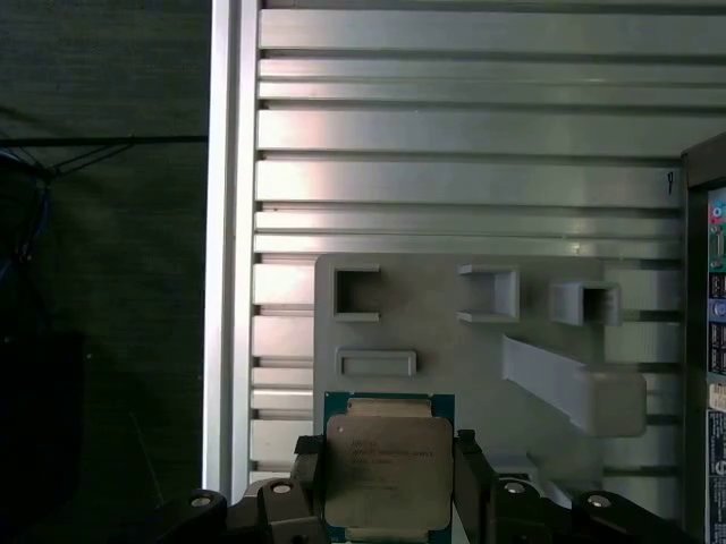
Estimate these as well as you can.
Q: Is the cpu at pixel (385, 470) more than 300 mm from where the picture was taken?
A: No.
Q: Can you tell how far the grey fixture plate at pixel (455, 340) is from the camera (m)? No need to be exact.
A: Maybe 0.34 m.
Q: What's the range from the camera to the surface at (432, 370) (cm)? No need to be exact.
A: It's 34 cm away.
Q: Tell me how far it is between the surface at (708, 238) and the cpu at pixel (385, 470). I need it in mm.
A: The distance is about 314 mm.
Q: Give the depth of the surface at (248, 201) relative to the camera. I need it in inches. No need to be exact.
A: The surface at (248, 201) sits about 14 in away.
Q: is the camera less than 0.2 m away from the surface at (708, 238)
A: No.
